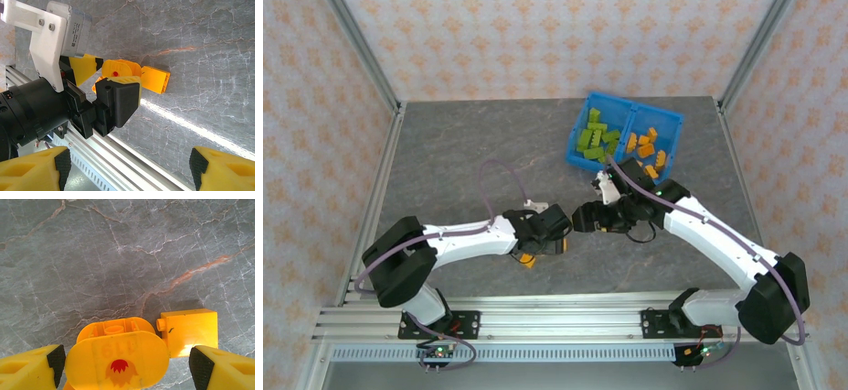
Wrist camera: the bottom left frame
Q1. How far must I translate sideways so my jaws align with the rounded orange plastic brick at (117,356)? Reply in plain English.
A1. 0.6 centimetres to the left, more or less.

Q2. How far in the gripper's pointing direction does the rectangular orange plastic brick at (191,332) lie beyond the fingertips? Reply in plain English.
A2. 2.1 centimetres.

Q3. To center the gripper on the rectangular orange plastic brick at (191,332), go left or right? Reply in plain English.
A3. Confirmed: right.

